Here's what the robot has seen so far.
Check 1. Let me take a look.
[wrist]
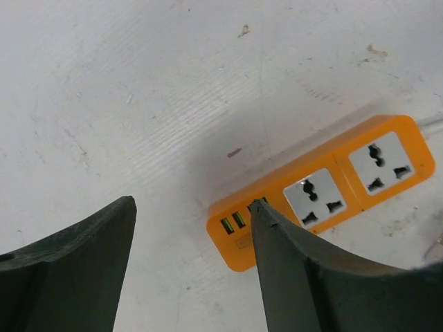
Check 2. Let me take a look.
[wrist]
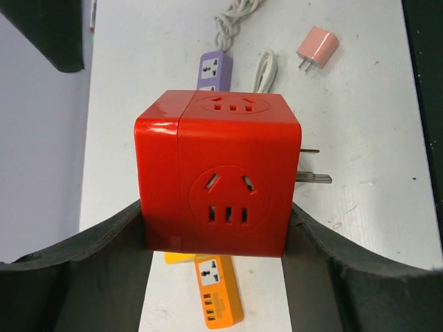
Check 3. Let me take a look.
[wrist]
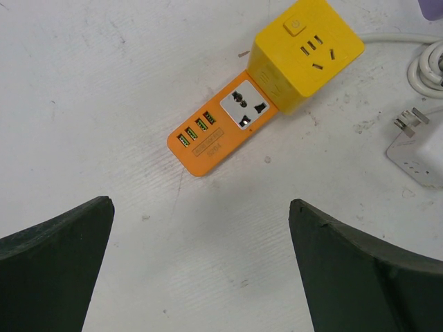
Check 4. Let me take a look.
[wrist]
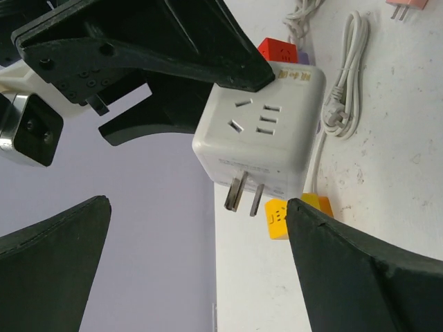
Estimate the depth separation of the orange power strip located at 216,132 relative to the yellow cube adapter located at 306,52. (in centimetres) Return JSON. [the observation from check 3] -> {"value_cm": 5.9}
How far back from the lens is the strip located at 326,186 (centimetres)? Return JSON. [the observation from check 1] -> {"value_cm": 21.0}
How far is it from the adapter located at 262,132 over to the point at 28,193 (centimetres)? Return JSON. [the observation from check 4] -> {"value_cm": 71.2}
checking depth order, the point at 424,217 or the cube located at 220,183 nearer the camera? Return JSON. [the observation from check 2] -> {"value": "cube located at 220,183"}
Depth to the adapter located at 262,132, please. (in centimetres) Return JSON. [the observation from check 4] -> {"value_cm": 14.0}
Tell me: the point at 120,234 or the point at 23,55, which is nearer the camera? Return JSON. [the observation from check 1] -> {"value": "point at 120,234"}
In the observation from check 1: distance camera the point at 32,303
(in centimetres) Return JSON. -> {"value_cm": 5.8}
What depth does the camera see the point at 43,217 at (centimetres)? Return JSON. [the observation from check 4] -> {"value_cm": 67.8}
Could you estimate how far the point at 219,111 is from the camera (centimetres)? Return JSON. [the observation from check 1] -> {"value_cm": 23.6}
